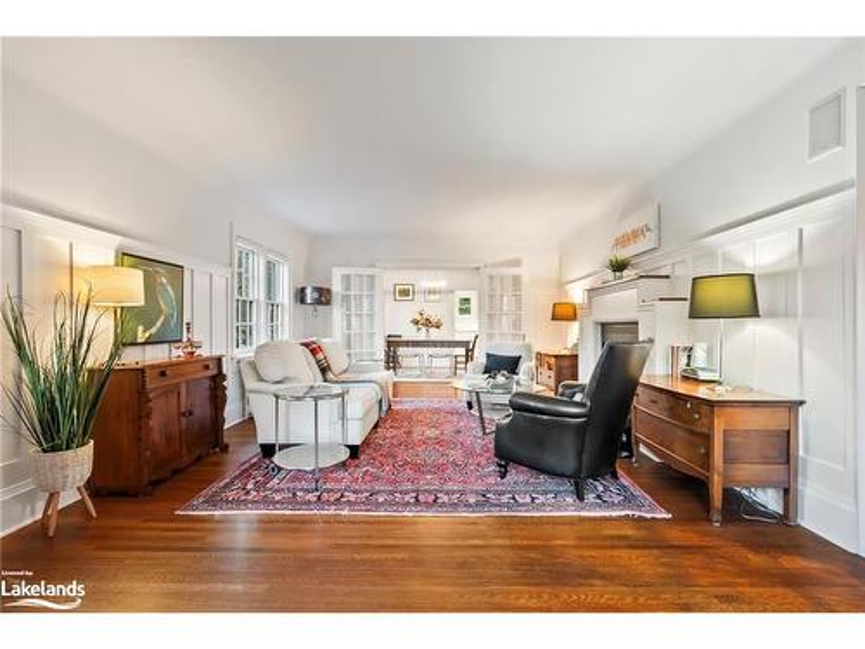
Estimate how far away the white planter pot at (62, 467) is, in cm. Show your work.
Endpoints: (30, 466), (93, 466)
Real size ≈ 33.1 cm
Size in pixels = 93 - 30 = 63 px
Focal length ≈ 410 px
Distance = focal length × real size / size in pixels = 410 × 33.1 / 63 = 215.4 cm
